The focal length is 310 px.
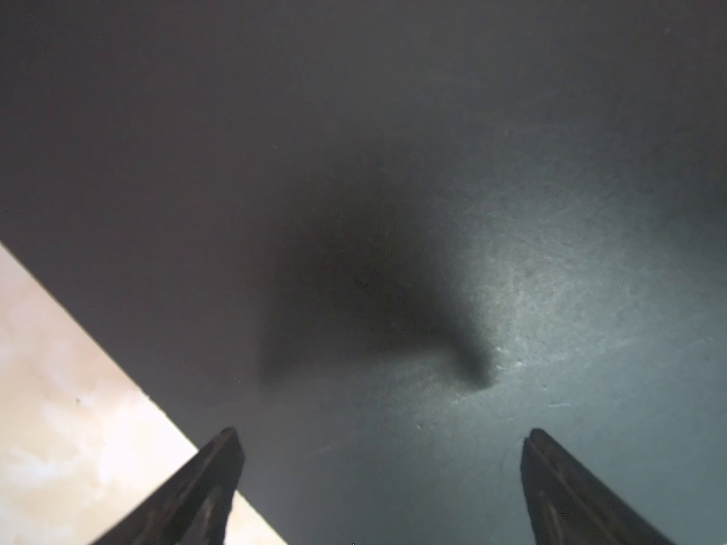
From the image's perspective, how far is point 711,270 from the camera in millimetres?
91

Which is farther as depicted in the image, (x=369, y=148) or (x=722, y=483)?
(x=722, y=483)

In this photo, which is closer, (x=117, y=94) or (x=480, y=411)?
(x=117, y=94)

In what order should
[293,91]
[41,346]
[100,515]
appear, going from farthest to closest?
[100,515], [41,346], [293,91]

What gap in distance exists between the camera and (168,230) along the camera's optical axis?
0.09 metres

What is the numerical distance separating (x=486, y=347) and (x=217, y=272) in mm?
91

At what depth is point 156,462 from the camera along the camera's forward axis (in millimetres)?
125

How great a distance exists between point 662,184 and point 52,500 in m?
0.25

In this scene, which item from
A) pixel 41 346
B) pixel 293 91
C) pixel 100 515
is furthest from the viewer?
pixel 100 515

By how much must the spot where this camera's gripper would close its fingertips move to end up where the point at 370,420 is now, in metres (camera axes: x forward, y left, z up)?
(0.021, 0.002, -0.001)

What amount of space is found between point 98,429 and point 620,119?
197 mm

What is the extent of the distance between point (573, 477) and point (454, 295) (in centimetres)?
5.1

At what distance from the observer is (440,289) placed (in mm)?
97

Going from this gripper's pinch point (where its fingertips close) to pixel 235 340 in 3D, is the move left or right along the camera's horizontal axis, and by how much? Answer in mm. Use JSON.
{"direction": "left", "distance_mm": 47}

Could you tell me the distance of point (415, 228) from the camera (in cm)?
9.0

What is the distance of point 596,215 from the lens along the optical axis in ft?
0.29

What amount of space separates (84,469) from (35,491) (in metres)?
0.03

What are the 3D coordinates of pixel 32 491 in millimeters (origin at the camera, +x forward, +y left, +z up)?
(131, 133, -83)

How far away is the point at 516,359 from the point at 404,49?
0.10 m

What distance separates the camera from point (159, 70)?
8.0cm

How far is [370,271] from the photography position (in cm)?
9.5

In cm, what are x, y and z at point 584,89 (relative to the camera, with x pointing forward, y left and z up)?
(7.7, -5.9, 4.5)

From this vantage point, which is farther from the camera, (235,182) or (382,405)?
(382,405)

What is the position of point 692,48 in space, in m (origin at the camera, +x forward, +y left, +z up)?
(0.073, -0.084, 0.054)

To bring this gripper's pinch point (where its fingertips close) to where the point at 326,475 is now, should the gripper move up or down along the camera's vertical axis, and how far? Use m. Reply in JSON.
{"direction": "down", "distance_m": 0.026}

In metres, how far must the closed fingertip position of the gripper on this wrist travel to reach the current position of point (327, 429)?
0.03

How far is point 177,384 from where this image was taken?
11.2cm
